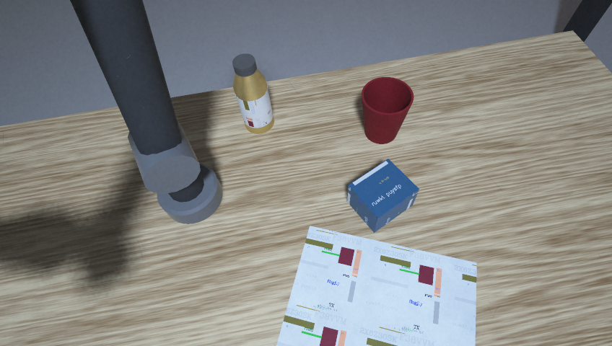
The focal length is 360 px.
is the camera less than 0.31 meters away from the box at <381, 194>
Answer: no
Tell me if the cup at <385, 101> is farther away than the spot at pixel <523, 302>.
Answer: yes
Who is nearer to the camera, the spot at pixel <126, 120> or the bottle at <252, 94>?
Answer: the spot at pixel <126, 120>
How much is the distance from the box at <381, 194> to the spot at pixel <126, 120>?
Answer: around 0.292 meters
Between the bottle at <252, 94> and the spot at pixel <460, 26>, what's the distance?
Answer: around 2.028 meters
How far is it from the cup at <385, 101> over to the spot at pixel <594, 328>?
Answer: around 0.366 meters
